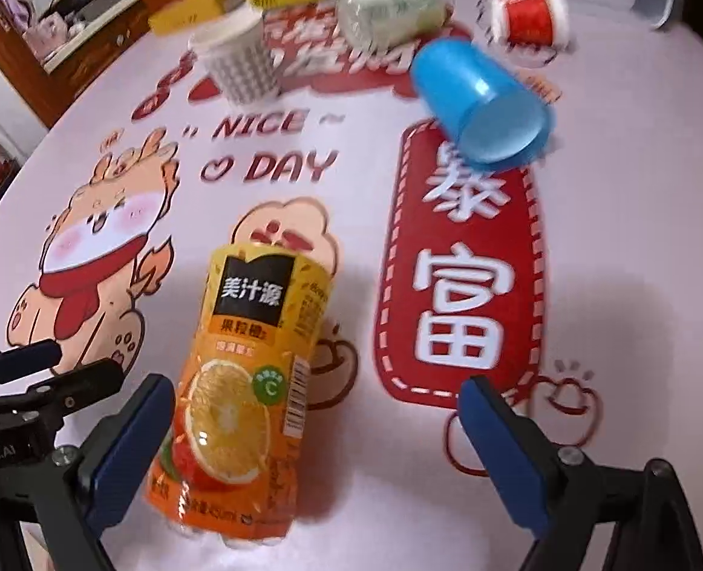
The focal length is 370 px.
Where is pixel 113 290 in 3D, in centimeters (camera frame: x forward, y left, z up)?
(24.1, 18.1, -0.5)

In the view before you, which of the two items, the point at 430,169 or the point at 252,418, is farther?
the point at 430,169

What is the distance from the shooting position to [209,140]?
0.306m

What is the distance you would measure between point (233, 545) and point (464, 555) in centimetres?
11.4

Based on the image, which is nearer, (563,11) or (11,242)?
(563,11)

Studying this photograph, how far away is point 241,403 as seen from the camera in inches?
5.04

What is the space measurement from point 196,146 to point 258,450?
28.6 centimetres

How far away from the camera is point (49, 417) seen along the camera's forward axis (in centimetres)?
10.1

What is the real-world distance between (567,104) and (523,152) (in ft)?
0.324

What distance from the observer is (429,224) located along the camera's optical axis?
0.719 feet

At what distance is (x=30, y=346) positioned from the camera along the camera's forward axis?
0.167 meters

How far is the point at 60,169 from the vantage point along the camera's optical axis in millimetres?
366

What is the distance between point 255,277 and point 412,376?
91 mm

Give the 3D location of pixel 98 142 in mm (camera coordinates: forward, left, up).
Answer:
(369, 321, 184)

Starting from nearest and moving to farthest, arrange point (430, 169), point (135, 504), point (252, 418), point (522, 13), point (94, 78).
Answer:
point (252, 418) < point (135, 504) < point (430, 169) < point (522, 13) < point (94, 78)

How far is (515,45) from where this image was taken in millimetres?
308

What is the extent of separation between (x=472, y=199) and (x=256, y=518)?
20.9 cm

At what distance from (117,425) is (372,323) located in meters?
0.139

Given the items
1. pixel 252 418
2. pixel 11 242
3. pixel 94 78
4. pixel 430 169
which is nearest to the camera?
pixel 252 418

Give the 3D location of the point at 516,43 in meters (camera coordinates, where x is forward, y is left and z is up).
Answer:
(0.308, -0.185, 0.256)

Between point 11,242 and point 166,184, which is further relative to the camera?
point 11,242

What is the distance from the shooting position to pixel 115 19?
1.083 meters

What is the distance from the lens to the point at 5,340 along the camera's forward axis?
9.53 inches
